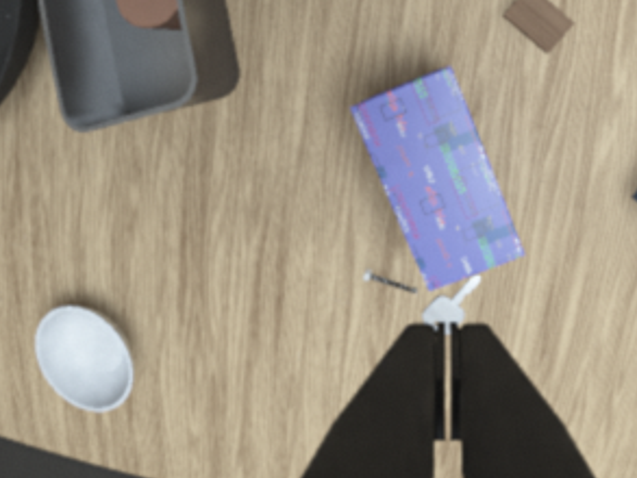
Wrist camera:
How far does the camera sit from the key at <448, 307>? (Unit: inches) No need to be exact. 18
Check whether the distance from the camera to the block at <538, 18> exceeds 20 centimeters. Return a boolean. true
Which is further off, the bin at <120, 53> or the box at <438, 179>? bin
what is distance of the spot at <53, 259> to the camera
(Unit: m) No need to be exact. 0.50
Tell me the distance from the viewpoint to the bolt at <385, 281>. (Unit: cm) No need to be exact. 45
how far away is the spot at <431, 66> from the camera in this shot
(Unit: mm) 407
